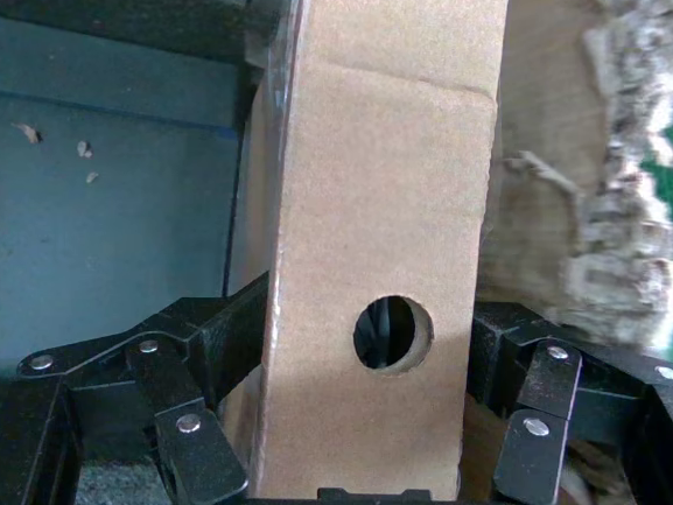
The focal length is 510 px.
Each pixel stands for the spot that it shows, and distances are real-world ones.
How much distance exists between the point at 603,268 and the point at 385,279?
5.7 cm

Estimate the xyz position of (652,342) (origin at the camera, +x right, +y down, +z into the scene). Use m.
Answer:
(0.076, 0.022, 0.123)

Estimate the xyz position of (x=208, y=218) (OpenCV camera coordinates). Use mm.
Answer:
(-90, -24, 355)

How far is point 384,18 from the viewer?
0.121 m

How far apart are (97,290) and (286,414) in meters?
0.262

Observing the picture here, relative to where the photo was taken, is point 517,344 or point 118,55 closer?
point 517,344

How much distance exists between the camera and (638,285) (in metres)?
0.124

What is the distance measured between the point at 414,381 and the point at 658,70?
9.8cm

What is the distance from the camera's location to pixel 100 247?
334mm

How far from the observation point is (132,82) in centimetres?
31.9

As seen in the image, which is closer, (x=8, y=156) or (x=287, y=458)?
(x=287, y=458)

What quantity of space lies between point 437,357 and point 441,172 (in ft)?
0.149

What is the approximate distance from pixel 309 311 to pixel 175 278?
0.254 m

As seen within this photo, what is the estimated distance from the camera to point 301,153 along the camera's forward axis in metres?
0.117

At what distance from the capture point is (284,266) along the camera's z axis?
0.117m

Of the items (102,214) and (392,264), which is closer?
(392,264)

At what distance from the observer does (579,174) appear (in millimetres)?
140

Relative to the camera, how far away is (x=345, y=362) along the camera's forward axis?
12.1 cm

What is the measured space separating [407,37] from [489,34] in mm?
21

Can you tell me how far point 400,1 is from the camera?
121mm

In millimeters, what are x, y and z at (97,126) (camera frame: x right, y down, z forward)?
(-157, -83, 329)
